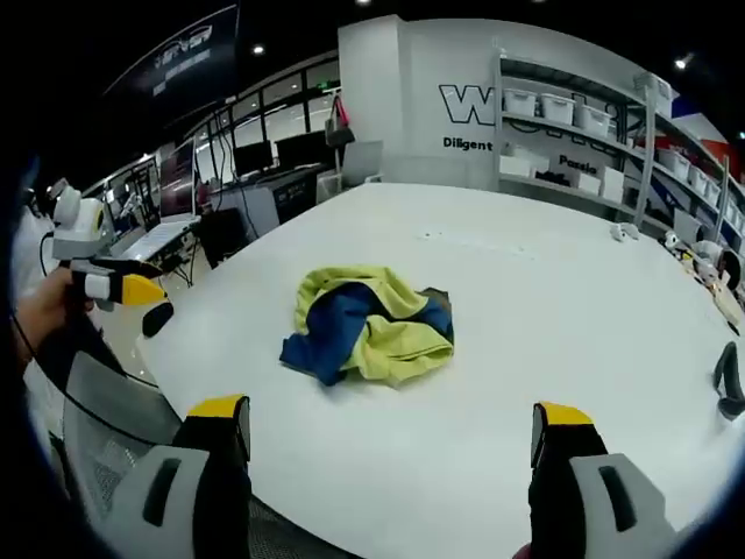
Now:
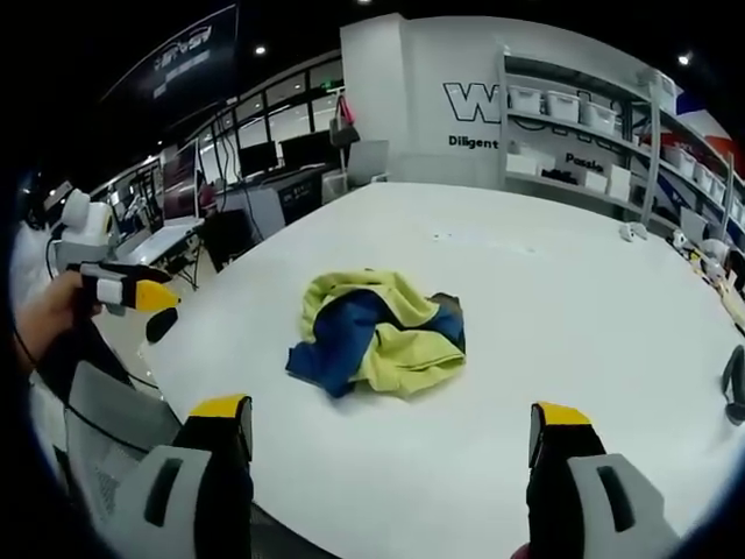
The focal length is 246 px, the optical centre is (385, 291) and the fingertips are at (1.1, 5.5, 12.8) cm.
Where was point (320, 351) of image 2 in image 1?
[313, 342]
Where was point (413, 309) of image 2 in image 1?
[403, 301]
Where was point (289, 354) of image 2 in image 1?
[283, 345]
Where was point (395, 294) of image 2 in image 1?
[386, 287]
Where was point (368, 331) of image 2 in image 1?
[359, 322]
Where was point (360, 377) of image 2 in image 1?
[351, 366]
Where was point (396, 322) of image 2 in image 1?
[386, 313]
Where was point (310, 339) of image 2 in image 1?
[303, 331]
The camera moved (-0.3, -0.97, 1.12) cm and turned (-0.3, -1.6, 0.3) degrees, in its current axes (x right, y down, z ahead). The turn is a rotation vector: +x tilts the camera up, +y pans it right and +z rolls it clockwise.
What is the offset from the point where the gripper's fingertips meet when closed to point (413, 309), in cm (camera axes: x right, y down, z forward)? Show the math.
Same point in image 1: (403, 301)
Lens distortion: small
With the camera's turn undone = (403, 301) rotated by (0.3, 1.6, -0.3) degrees = (410, 300)
Parallax in y = 300 - 309 = -9 px, too small to triangulate
Depth ≈ 29.2 cm
Right of the camera = (x - centre x) · depth / focal length = (413 - 385) · 29.2 / 246 = 3.3 cm
Down from the camera = (y - centre y) · depth / focal length = (309 - 291) · 29.2 / 246 = 2.1 cm
Offset = (right, down, depth) - fingertips = (3.3, 2.1, 29.2) - (1.1, 5.5, 12.8) = (2.2, -3.4, 16.4) cm
Would the fingertips close on that exact spot? no
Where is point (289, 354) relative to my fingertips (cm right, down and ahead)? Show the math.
Same point in image 1: (283, 345)
Lens distortion: small
With the camera's turn undone = (283, 345) rotated by (0.3, 1.6, -0.3) degrees = (291, 344)
Parallax in y = 344 - 354 = -10 px
Pixels from centre = 344 - 291 = 53 px
Depth = (focal length · move down - pixels from centre · move ahead) / parallax = (246 · (-0.97) - 53 · 1.12) / (-10) = (-238.62 - 59.36) / (-10) = -297.98 / (-10) = 29.8 cm
Right of the camera ≈ -12.6 cm
Down from the camera ≈ 8.3 cm
Offset = (right, down, depth) - fingertips = (-12.6, 8.3, 29.8) - (1.1, 5.5, 12.8) = (-13.7, 2.8, 17.0) cm
Would the fingertips close on that exact spot? no
